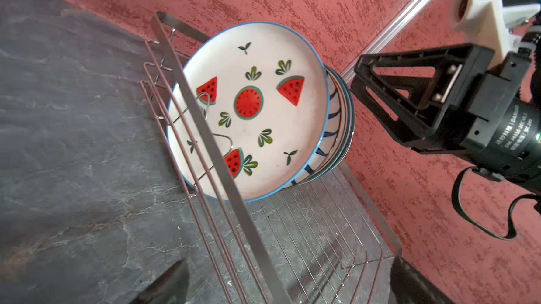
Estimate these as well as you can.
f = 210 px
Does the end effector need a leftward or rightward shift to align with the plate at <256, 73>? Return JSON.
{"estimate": "left"}
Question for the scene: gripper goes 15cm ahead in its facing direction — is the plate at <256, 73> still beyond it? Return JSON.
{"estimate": true}
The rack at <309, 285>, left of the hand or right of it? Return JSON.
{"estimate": "right"}
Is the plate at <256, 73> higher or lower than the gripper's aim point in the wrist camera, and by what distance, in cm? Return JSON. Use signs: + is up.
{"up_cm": 5.5}
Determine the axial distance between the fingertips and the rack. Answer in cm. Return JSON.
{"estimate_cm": 13.2}
